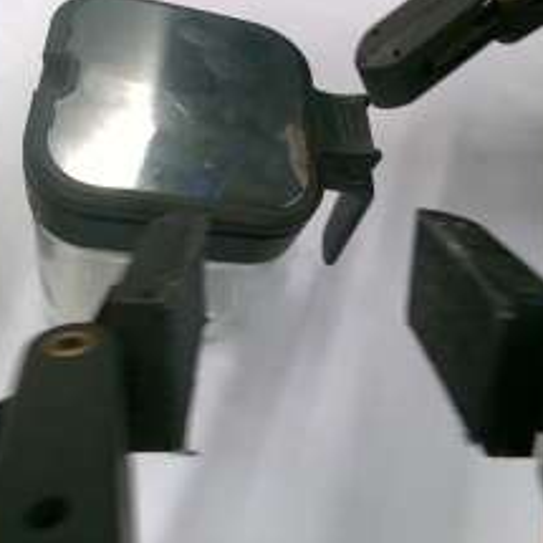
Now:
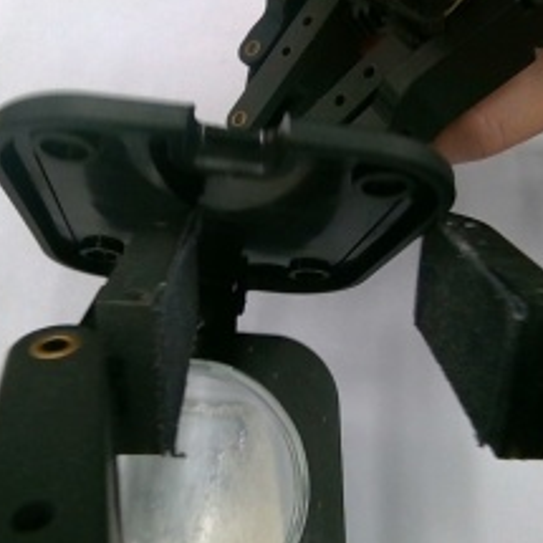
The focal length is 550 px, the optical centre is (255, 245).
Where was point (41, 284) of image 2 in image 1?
hidden
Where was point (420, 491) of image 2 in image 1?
[366, 261]
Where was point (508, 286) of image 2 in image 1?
on the gripper
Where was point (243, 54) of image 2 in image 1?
moved
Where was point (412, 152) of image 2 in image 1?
moved
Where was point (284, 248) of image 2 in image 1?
moved
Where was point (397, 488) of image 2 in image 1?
[347, 252]
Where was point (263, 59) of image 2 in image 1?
moved
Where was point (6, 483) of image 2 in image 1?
on the gripper
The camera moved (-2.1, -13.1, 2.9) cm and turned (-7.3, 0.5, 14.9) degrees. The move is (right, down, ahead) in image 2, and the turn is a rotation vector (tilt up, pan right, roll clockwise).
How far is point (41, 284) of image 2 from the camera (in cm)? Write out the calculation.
Same point in image 1: hidden, so can't triangulate
Depth ≈ 22.5 cm
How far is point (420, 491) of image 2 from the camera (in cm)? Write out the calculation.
Same point in image 1: (366, 261)
Lens distortion: small
Corrected for the turn = (366, 261) rotated by (7.3, -0.5, -14.9) degrees = (353, 163)
Parallax in y = 163 − 491 = -328 px
Pixels from centre = 163 − 245 = -82 px
Depth = (focal length × move down − pixels from centre × move ahead) / parallax = (550 × (-13.1) − (-82) × 2.9) / (-328) = (-7205 − (-237.8)) / (-328) = -6967.2 / (-328) = 21.2 cm
